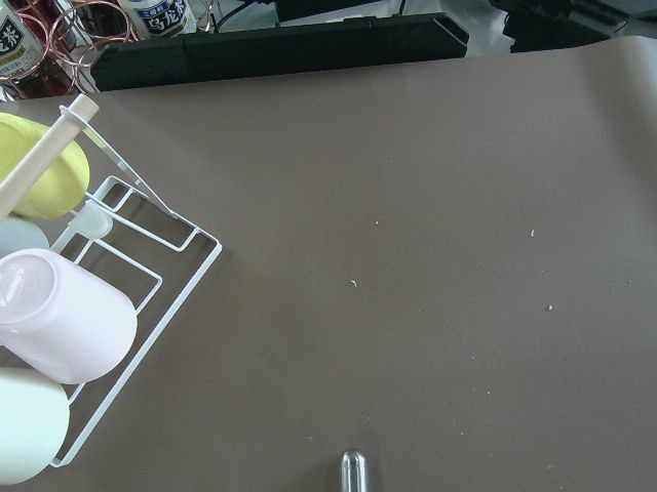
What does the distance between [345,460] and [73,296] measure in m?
0.242

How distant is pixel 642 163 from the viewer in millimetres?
475

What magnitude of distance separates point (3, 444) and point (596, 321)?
1.516 ft

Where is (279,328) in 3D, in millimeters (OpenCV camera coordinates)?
(-44, 72, 430)

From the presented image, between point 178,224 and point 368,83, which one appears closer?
point 178,224

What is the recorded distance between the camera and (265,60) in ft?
1.623

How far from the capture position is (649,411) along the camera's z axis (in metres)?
0.405

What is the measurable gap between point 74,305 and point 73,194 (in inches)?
4.92

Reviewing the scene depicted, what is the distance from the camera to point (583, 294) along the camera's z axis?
1.430 feet

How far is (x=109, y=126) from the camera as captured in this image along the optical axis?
495mm

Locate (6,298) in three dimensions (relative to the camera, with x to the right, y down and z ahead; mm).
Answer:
(-186, 29, 275)

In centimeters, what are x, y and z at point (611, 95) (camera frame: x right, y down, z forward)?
(29.6, -16.1, 49.9)

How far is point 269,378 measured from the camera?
0.417m

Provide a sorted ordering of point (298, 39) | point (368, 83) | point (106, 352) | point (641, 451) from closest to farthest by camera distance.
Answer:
point (106, 352)
point (641, 451)
point (298, 39)
point (368, 83)

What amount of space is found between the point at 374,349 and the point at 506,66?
0.334 metres

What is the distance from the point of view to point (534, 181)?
470mm

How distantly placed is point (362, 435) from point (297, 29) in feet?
1.265

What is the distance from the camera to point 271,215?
1.519 ft

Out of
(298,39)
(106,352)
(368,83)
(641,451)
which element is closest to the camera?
(106,352)

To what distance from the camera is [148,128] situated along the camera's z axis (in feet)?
1.620

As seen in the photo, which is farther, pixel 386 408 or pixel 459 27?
pixel 459 27

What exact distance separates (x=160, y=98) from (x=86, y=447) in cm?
34.3
